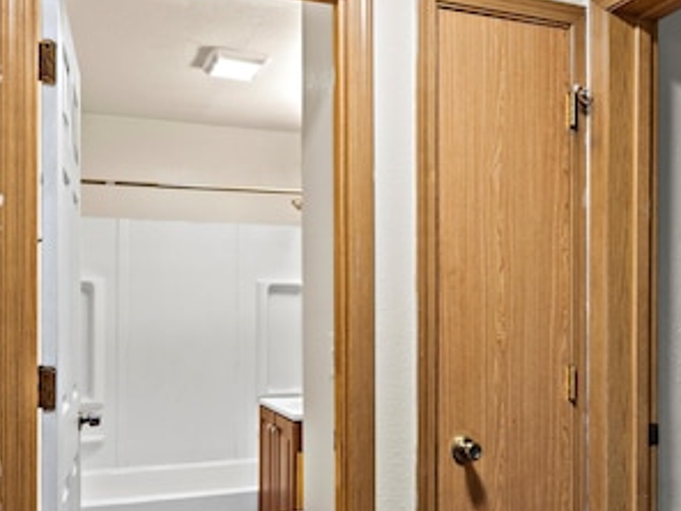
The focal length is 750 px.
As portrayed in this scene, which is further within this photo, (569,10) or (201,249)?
(201,249)

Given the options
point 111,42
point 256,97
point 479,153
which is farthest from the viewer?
point 256,97

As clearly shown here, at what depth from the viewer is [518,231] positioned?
6.17 ft

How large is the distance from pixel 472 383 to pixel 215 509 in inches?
90.9

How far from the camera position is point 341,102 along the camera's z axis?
178cm

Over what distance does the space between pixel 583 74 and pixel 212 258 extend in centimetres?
260

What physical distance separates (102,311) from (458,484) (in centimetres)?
265

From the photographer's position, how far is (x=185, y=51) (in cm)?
322

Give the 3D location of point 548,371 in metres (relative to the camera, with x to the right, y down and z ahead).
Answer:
(0.53, 0.30, 1.88)

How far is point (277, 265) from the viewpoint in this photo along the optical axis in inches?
169

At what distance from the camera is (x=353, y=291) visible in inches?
68.1

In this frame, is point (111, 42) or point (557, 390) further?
point (111, 42)

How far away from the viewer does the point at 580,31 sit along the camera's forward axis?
1998mm

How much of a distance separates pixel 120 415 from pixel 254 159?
1.65 metres

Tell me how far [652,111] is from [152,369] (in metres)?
2.90

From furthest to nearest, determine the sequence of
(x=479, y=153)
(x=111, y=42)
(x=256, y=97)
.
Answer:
(x=256, y=97), (x=111, y=42), (x=479, y=153)

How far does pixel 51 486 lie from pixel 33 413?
0.64ft

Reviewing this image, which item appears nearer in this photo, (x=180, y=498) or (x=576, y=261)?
(x=576, y=261)

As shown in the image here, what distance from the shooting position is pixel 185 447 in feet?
13.1

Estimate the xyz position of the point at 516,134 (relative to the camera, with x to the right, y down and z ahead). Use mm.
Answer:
(439, -295, 1904)

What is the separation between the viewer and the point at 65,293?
1745 mm

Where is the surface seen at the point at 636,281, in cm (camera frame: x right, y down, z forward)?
(74, 7, 189)

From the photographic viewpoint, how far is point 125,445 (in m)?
3.87
